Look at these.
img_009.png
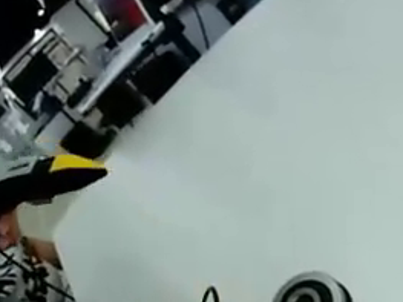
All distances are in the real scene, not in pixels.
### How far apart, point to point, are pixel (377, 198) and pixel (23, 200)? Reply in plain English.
27.8 cm or so.

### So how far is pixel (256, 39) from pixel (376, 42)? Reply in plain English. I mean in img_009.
28.7 cm or so.

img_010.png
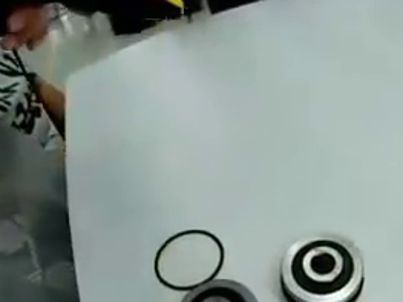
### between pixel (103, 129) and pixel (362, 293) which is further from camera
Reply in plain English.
My answer is pixel (103, 129).

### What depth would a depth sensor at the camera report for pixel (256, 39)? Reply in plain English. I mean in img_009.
Around 57.1 cm.

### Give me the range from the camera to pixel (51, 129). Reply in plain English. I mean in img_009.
It's 344.6 cm away.

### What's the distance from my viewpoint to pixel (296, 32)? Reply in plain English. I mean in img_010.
It's about 42.9 cm away.

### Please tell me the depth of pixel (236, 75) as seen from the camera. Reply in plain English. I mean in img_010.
The camera is 35.8 cm from pixel (236, 75).

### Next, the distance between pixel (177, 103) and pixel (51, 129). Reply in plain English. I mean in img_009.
I'd say 332.3 cm.

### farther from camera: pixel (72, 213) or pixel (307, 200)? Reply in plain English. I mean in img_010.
That would be pixel (72, 213).

